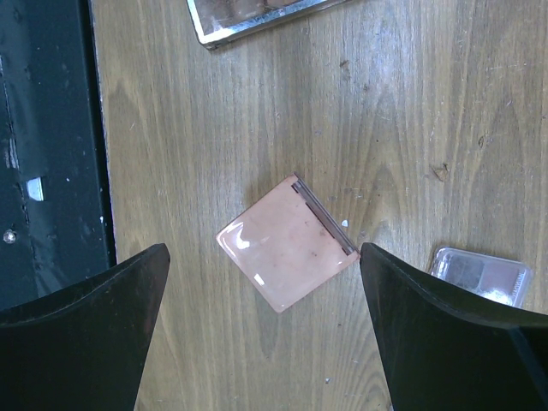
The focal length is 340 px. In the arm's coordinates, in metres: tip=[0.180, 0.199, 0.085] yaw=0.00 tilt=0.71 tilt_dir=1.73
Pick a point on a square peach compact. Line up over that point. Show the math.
Square peach compact: pixel (286, 243)
Where the gripper would land: (279, 222)
Gap right in the picture ≈ 0.004 m
Gap up in the picture ≈ -0.013 m
Picture right, in the arm's axes = (cos(yaw), sin(yaw)) = (cos(0.00), sin(0.00)) = (1.000, 0.000)
Picture up, in the arm's axes = (-sin(yaw), cos(yaw)) = (0.000, 1.000)
Move = gap right × picture right + gap up × picture up = 0.004 × (1.000, 0.000) + (-0.013) × (0.000, 1.000) = (0.004, -0.013) m
New position = tip + move = (0.180, 0.199) + (0.004, -0.013) = (0.184, 0.186) m
Distance to move = √(0.004² + (-0.013)²) = 0.014 m
Already lined up (within 0.02 m)? 0.014 < 0.02, so yes
